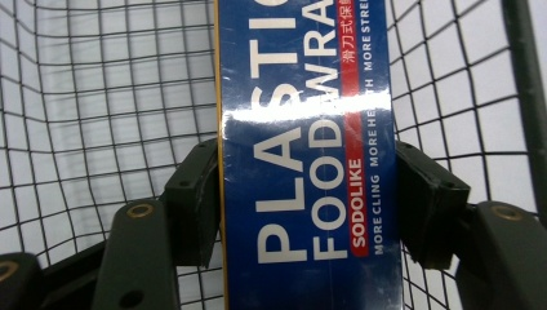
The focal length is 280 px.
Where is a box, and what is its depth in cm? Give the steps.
Pixel: (310, 238)
Opposite edges: (221, 157), (394, 151)
Size in the image = √((394 - 221)² + (157 - 151)²) = 173 px
Real size ≈ 4.7 cm
Depth = focal length × real size / size in the image = 280 × 4.7 / 173 = 7.6 cm
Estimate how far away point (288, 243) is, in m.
0.072
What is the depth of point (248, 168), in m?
0.074
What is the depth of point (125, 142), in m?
0.139
